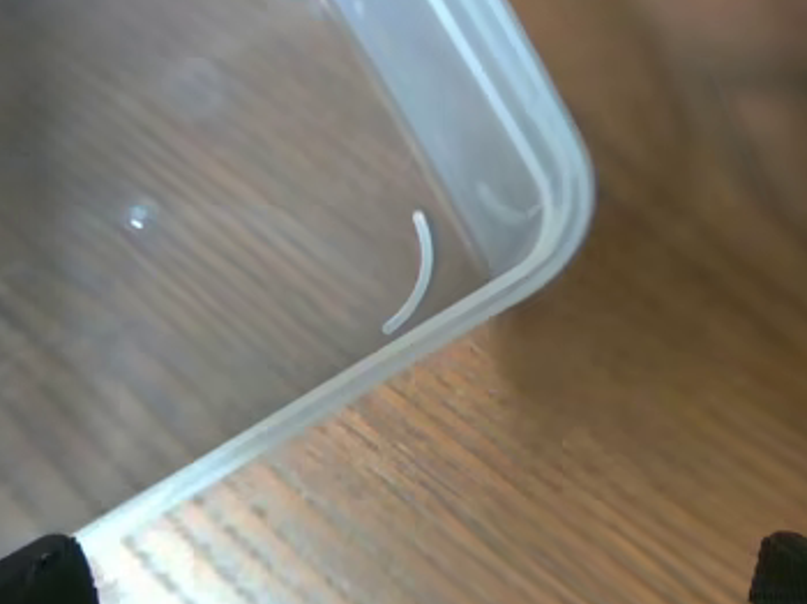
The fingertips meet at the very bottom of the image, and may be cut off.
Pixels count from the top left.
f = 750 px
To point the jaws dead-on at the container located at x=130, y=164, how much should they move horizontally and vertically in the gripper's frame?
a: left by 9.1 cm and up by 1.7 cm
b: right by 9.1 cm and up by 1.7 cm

a: left by 9.1 cm and up by 1.7 cm

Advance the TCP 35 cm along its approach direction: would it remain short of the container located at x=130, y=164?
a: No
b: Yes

a: No

